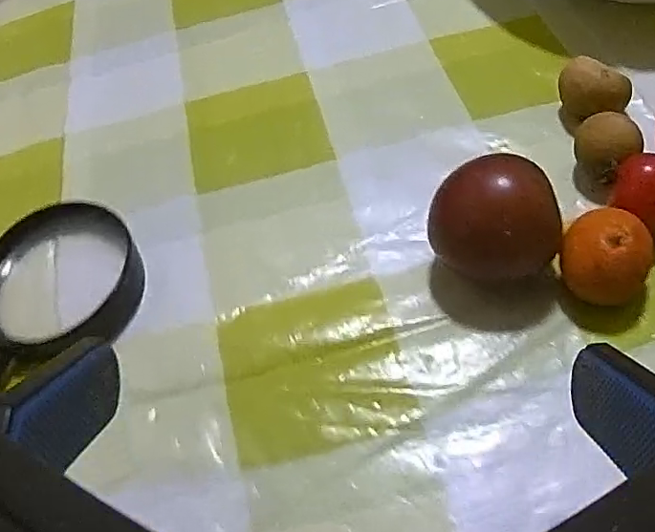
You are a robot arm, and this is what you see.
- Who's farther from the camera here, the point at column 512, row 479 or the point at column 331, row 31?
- The point at column 331, row 31
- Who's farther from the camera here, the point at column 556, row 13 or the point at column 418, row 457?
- The point at column 556, row 13
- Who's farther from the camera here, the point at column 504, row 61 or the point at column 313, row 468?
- The point at column 504, row 61
